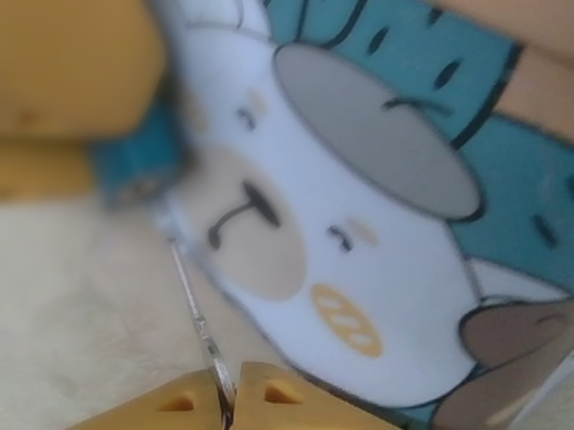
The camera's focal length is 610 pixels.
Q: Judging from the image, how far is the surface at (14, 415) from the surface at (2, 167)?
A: Roughly 10.1 centimeters.
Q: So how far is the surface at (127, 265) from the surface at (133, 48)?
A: Approximately 11.0 centimeters.
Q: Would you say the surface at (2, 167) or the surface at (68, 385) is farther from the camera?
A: Probably the surface at (68, 385).
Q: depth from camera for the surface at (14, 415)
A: 16.2 centimeters or so.
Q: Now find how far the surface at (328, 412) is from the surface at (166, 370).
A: That's roughly 9.5 centimeters.
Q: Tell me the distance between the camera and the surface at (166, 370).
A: 16.4 centimeters or so.
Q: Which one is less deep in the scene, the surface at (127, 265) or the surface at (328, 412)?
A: The surface at (328, 412).
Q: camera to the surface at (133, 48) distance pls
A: About 8.4 centimeters.
